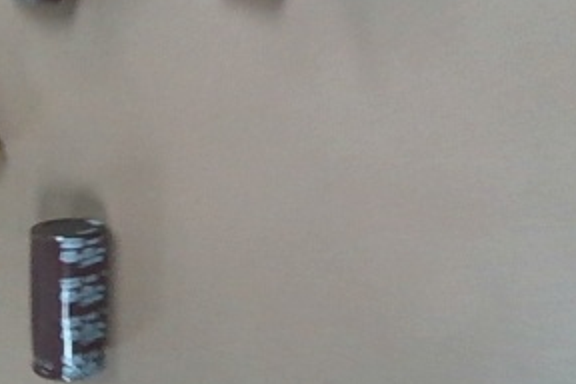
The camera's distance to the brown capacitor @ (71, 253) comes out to 0.31 m.
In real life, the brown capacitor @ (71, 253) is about 0.07 m long.
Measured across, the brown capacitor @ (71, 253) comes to 0.03 m.
